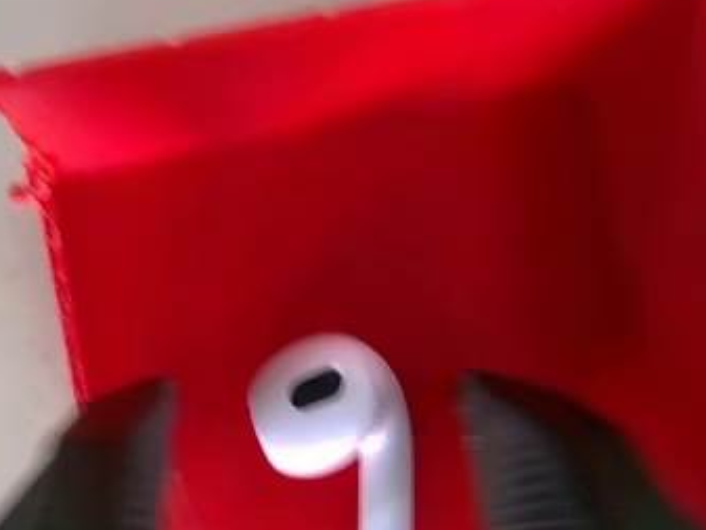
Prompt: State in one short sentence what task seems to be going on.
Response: The gripper seems to be either picking up a white earbud from a red box or placing it there.

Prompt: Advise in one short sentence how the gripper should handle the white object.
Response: Grip it gently by the stem, without squeezing hard or scratching its smooth surface.

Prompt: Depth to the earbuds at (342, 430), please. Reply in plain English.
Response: The camera depth at the earbuds at (342, 430) is 102 millimetres.

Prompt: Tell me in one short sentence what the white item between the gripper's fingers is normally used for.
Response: It is normally worn in the ear to listen to audio.

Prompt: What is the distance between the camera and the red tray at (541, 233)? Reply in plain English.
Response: The distance from the camera to the red tray at (541, 233) is 116 millimetres.

